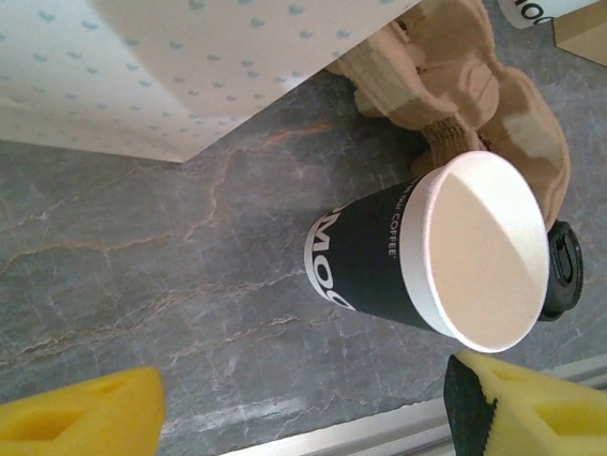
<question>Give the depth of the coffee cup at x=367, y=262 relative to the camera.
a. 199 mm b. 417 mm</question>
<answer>a</answer>
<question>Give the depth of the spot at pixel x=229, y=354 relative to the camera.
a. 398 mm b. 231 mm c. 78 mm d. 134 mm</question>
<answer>b</answer>
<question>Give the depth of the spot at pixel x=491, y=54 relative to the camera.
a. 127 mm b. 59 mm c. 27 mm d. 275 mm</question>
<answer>d</answer>
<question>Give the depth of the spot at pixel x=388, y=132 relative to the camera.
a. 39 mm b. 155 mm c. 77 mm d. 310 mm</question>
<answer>d</answer>
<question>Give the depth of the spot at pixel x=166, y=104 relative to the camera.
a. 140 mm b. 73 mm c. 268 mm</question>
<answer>a</answer>
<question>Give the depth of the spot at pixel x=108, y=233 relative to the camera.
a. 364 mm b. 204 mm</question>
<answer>b</answer>
